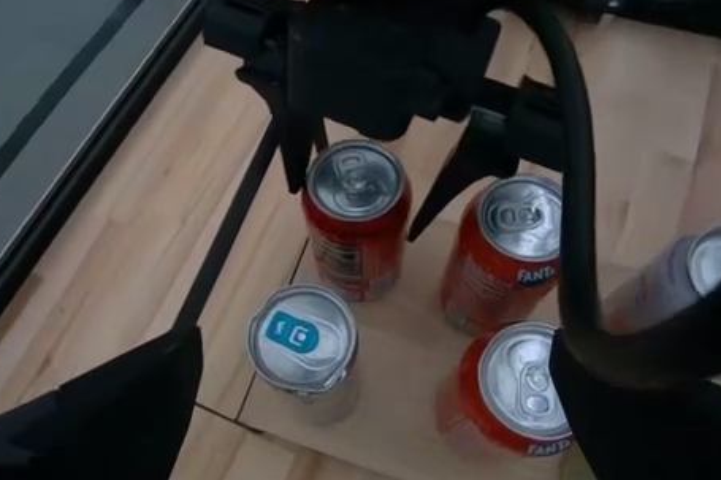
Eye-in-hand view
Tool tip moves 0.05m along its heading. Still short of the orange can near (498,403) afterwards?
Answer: yes
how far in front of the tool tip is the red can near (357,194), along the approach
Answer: It's 7.3in.
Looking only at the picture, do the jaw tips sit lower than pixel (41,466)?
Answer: No.
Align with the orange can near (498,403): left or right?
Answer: Should be right.
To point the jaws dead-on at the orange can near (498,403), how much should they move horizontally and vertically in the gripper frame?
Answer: Move the gripper 2.5in right and 3.3in down.
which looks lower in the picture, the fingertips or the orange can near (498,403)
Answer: In the picture, the orange can near (498,403) appears lower than the fingertips.
